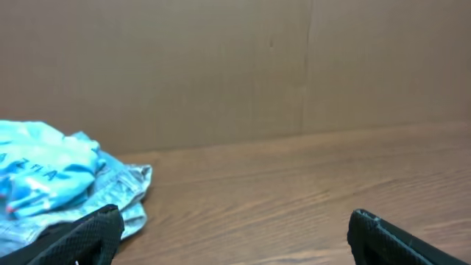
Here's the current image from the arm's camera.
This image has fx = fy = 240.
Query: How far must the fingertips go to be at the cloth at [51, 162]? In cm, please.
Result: Approx. 33.8 cm
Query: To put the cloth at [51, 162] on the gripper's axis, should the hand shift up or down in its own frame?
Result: Down
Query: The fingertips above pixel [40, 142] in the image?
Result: No
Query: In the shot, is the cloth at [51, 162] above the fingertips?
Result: Yes
